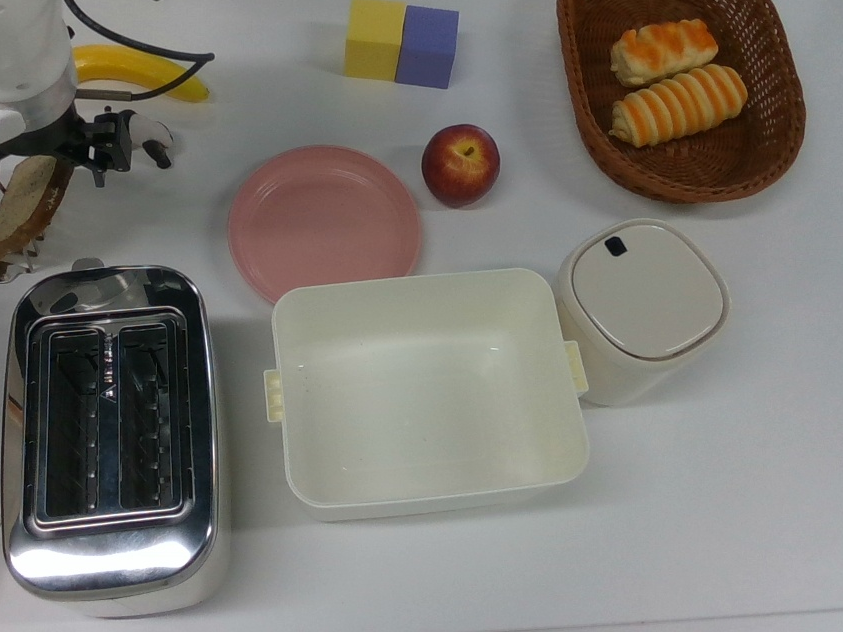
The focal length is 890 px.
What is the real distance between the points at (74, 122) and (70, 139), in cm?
2.3
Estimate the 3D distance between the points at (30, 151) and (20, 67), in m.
0.131
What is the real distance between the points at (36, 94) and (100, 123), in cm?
12.7
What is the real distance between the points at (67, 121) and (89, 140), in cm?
7.8
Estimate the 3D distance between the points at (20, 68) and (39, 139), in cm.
11.0
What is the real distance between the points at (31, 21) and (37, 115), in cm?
10.6
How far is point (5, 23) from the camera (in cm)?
51.7
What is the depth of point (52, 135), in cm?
67.9
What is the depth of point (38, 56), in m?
0.567
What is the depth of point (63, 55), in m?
0.600
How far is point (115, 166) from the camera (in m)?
0.769
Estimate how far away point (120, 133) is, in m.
0.740
